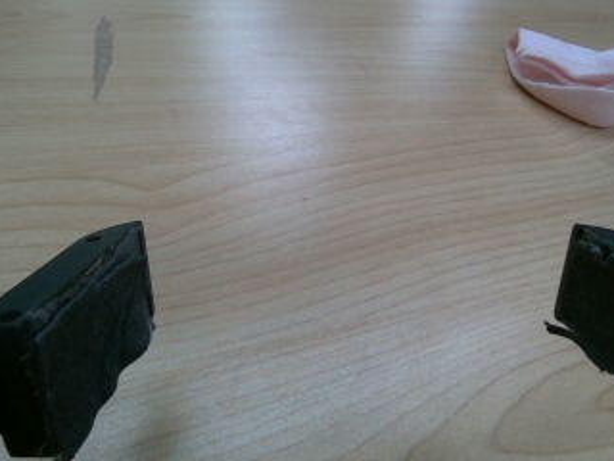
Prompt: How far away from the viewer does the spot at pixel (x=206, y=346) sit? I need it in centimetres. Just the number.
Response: 12.2

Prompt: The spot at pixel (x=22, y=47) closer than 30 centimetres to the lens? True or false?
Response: true

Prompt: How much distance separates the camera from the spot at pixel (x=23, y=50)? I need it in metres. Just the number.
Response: 0.213

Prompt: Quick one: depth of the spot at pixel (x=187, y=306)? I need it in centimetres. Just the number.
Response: 12.9

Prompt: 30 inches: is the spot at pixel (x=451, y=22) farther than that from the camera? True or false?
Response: false

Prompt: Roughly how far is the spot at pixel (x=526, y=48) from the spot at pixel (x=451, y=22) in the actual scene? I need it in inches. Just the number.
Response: 3.1

